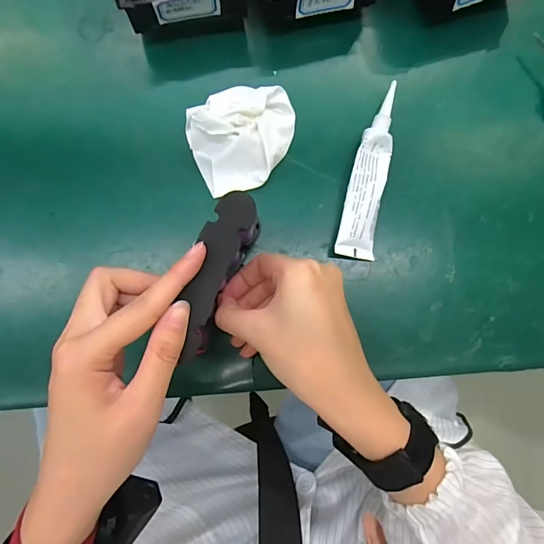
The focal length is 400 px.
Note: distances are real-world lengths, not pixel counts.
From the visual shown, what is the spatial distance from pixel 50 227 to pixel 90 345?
176 millimetres

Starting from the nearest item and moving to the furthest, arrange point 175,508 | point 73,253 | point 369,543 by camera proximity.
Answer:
point 369,543 → point 73,253 → point 175,508

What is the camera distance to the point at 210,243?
236 millimetres

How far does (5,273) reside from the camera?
333 mm

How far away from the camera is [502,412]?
124.1 cm

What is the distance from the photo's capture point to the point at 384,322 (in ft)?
1.120

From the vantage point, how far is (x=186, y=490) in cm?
37.4

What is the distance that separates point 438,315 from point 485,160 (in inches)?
5.89

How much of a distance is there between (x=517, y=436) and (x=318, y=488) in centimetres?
118.9

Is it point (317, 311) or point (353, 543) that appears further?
point (353, 543)

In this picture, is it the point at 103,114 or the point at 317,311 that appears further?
the point at 103,114

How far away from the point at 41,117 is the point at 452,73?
0.372 meters

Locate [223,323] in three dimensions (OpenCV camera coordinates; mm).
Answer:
(-33, 35, 271)

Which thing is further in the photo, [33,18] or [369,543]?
[33,18]

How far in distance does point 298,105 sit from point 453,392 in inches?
12.92

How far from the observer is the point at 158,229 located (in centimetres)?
34.1

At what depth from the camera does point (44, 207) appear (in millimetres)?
336

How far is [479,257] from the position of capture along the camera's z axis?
0.351 meters

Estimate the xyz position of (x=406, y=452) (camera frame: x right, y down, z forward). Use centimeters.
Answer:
(7.9, 10.6, 23.3)

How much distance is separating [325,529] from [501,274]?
258 millimetres

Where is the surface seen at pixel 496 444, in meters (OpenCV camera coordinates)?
(0.699, 0.537, 1.230)

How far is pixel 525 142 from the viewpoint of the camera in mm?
368

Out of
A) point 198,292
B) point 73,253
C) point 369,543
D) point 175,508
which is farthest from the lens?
point 175,508
